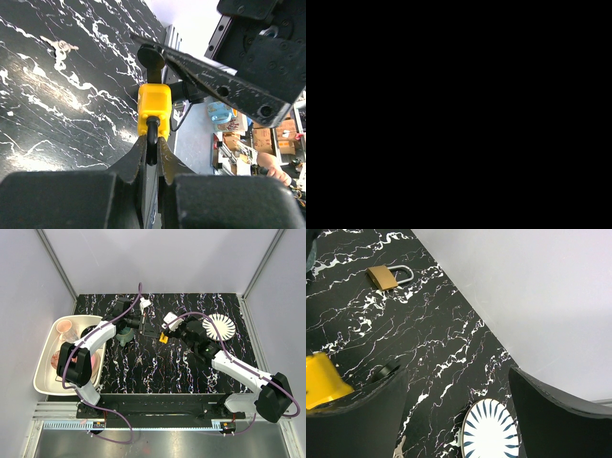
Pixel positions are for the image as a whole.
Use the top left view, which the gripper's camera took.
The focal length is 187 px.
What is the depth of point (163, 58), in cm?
14.1
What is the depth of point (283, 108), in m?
0.126
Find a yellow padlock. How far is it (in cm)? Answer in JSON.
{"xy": [154, 103], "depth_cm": 14.6}
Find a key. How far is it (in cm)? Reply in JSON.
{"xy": [151, 56], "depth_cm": 14.2}
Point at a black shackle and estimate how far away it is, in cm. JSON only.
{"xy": [152, 131], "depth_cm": 13.2}
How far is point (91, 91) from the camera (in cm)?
37.3
